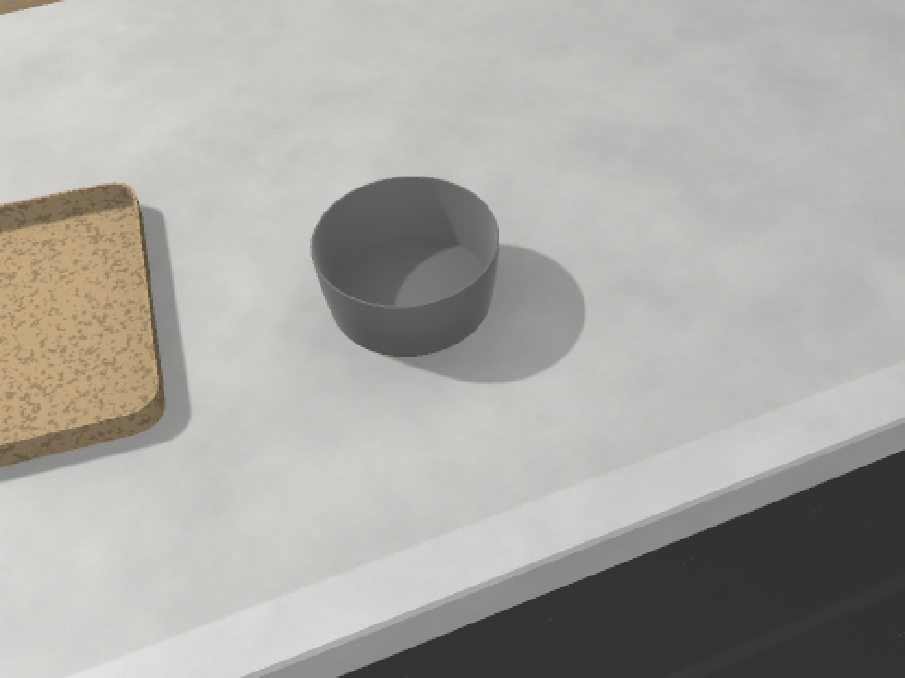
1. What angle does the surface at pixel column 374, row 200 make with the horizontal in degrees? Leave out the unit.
86
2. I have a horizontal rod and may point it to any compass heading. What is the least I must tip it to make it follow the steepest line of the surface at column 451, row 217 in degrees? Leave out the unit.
83
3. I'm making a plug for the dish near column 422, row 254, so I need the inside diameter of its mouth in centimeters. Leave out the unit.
10
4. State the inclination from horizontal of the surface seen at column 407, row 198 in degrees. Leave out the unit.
85
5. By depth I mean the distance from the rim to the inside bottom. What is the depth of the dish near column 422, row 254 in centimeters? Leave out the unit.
4
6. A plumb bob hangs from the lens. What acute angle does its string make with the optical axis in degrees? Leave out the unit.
41
